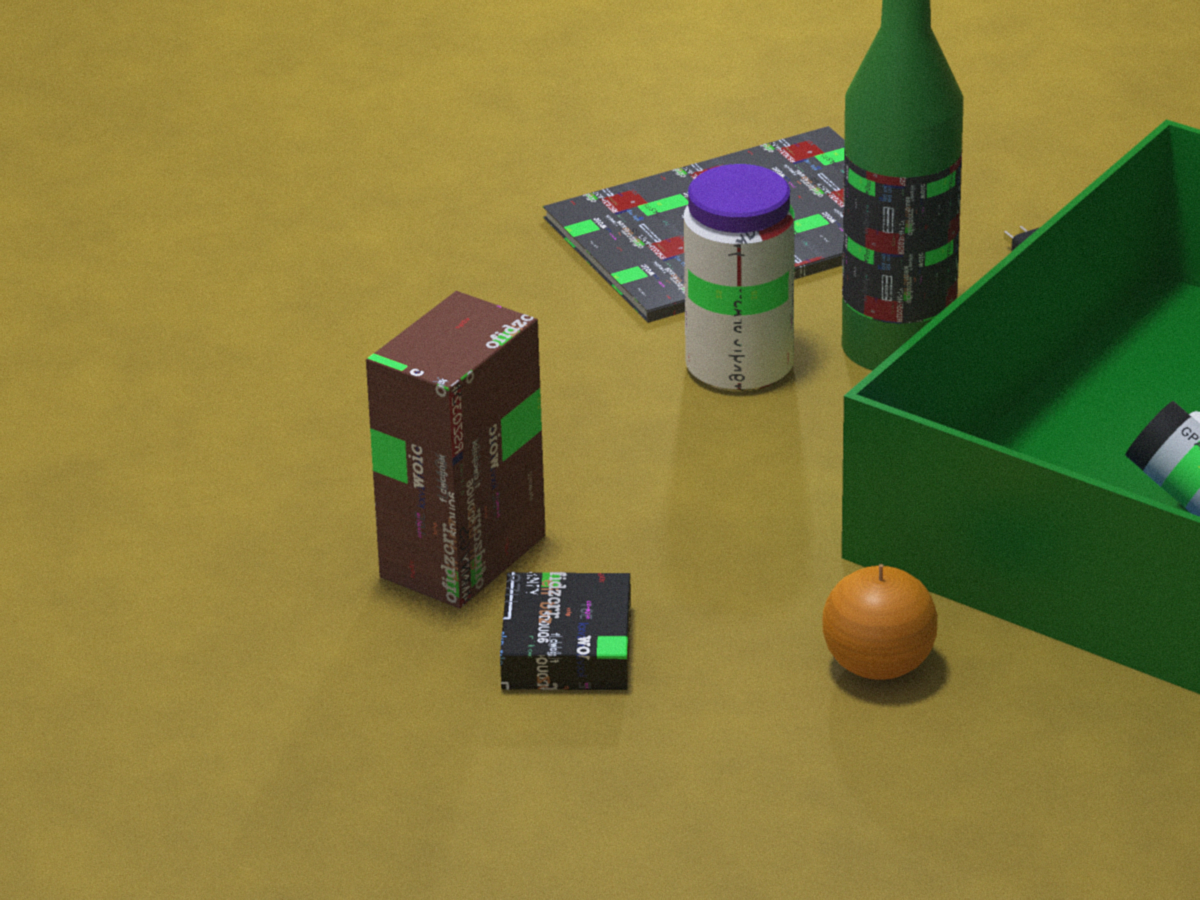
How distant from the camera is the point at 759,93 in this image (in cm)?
301.9

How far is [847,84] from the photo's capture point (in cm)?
302.8

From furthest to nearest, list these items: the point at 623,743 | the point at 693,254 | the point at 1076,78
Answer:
the point at 1076,78, the point at 693,254, the point at 623,743

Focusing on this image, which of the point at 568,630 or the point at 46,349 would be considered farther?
the point at 46,349

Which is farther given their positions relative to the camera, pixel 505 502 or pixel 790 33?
pixel 790 33

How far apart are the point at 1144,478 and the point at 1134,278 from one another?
214 mm

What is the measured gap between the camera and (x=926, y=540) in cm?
248.3

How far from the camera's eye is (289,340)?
275.3cm

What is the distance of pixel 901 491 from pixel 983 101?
605 millimetres

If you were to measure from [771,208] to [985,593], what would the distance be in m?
0.305

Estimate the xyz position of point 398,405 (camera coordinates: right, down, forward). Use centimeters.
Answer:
(-12.0, -2.6, 243.9)

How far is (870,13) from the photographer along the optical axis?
3.118 meters

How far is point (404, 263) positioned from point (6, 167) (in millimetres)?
325

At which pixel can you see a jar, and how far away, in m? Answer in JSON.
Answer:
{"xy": [739, 277], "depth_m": 2.634}

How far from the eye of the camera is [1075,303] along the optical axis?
105.97 inches

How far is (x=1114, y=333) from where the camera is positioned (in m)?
2.733

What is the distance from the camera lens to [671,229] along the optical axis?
2.843 metres

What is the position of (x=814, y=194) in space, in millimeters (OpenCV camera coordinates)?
(150, -179, 2878)
